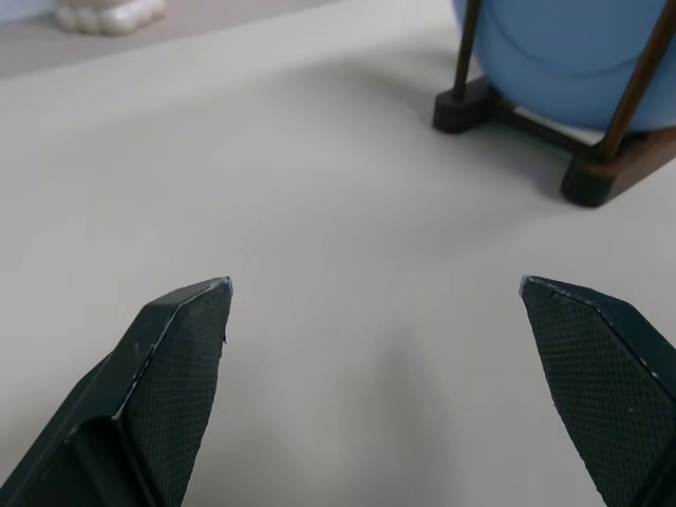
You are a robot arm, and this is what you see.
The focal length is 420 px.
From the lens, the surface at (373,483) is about 0.112 m away.
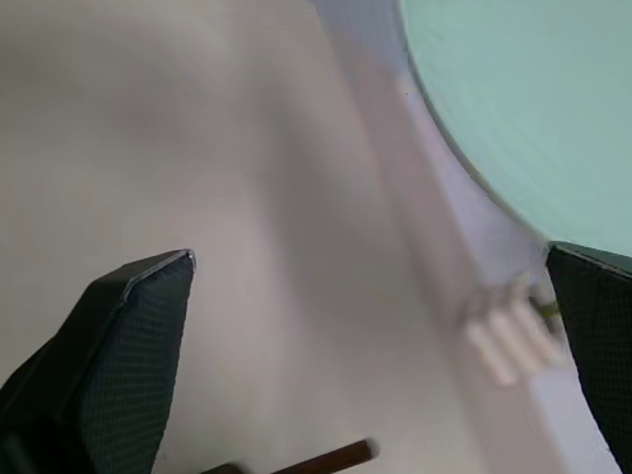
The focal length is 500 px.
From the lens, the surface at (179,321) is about 0.094 m away.
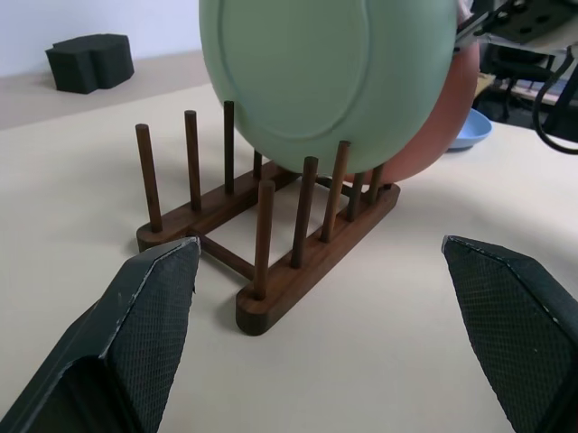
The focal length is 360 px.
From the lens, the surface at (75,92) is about 0.523 m away.
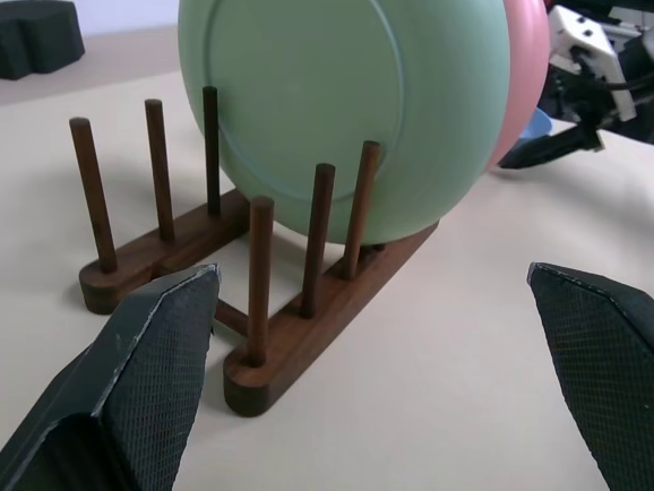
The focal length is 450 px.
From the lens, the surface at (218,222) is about 0.283 m away.
